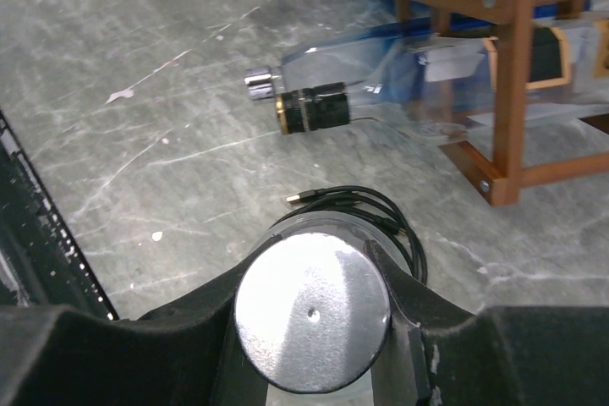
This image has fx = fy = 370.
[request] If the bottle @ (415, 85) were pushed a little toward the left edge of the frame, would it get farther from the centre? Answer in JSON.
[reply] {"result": "no"}
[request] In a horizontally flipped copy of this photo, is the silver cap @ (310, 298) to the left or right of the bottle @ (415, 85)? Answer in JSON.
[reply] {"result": "right"}
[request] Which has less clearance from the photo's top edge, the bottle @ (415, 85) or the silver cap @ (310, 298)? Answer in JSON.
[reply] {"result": "the bottle"}
